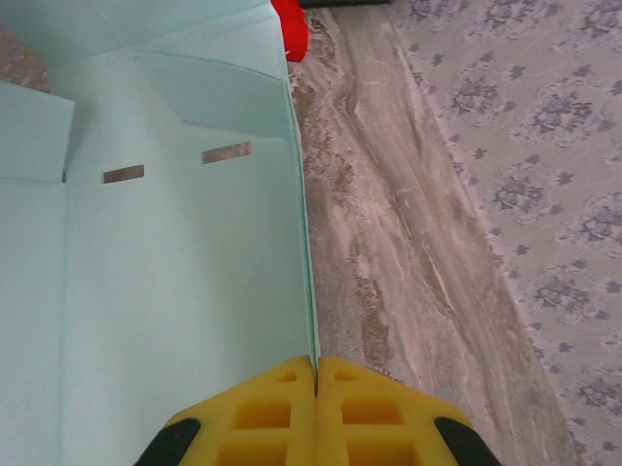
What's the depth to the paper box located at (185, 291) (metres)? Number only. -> 0.142
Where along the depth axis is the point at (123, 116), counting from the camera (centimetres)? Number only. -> 16.3
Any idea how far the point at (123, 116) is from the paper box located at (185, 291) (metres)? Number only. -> 0.083
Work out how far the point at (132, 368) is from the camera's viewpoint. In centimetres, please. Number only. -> 14.3
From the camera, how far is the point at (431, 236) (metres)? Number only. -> 0.339
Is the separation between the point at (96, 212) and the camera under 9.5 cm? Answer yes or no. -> No
